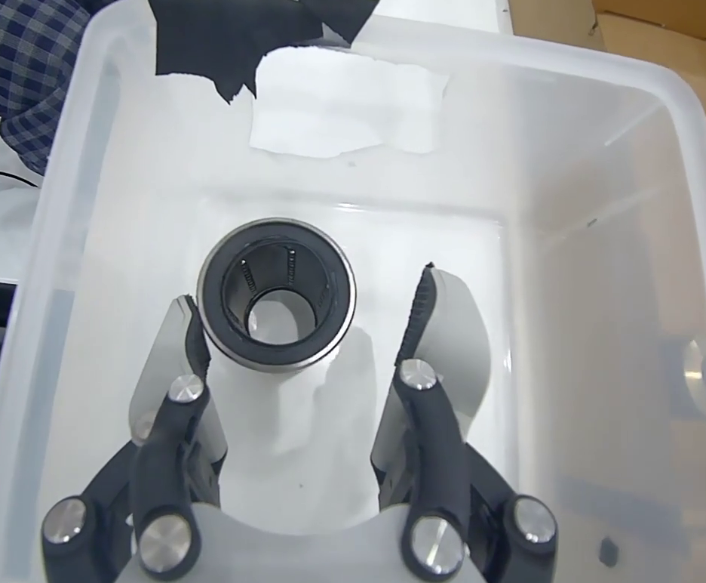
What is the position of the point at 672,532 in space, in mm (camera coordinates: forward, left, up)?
(111, -100, -75)

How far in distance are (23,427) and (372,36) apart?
0.483 feet

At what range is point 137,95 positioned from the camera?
0.366ft

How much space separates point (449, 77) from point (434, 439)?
11.5cm

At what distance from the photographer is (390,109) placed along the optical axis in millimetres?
138

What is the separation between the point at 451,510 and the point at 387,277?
0.141 metres

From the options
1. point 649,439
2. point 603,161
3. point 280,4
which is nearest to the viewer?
point 280,4

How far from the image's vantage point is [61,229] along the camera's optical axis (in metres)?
0.091

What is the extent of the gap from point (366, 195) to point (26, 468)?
17.6cm

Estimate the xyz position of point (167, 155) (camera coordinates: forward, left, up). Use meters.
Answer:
(0.146, 0.080, 0.057)

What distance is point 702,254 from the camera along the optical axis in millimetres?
117

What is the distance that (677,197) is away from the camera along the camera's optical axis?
0.125 meters

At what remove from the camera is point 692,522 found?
10.6 centimetres

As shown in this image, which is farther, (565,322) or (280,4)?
(565,322)

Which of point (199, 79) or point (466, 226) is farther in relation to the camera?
point (466, 226)

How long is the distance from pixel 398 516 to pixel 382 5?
11.68 inches

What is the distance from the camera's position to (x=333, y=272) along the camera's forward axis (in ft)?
0.394

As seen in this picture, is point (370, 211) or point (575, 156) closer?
point (575, 156)

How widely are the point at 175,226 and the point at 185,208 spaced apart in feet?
0.043

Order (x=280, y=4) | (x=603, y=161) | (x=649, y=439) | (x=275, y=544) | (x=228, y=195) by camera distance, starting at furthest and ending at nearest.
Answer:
(x=228, y=195)
(x=603, y=161)
(x=649, y=439)
(x=280, y=4)
(x=275, y=544)

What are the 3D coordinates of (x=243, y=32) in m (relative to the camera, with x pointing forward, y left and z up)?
(0.108, 0.034, 0.080)

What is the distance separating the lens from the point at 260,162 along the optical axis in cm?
17.0

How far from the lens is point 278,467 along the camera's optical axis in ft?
0.550
